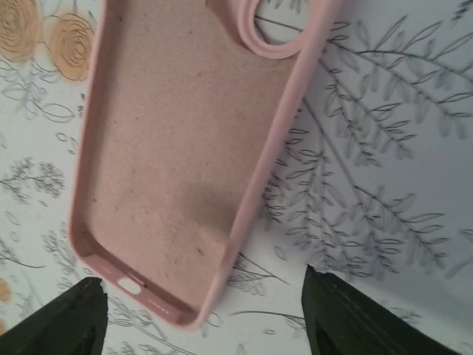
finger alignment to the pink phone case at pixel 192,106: 0.7cm left, 4.6cm up
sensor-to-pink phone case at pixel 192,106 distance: 11.5cm
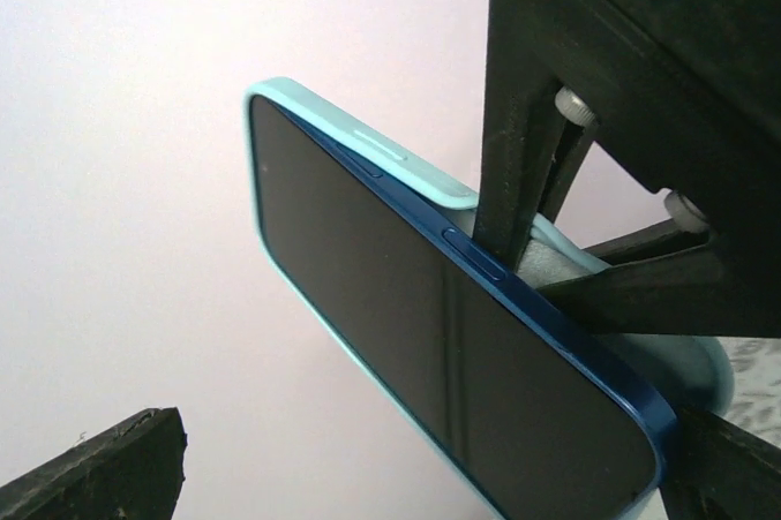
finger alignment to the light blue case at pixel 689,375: 5.0cm right, 1.2cm up
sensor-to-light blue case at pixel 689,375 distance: 9.1cm
